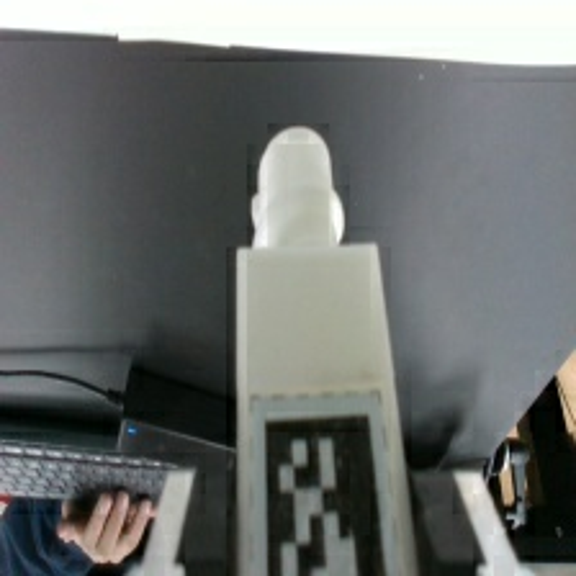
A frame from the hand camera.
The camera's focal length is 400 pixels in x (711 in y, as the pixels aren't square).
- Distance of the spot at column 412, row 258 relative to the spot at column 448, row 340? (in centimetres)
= 9.1
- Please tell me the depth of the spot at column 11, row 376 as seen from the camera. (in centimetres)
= 41.0
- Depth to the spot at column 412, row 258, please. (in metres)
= 0.318
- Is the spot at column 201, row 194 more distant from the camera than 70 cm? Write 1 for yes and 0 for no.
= 0
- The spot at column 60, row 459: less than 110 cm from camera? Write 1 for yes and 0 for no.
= 1
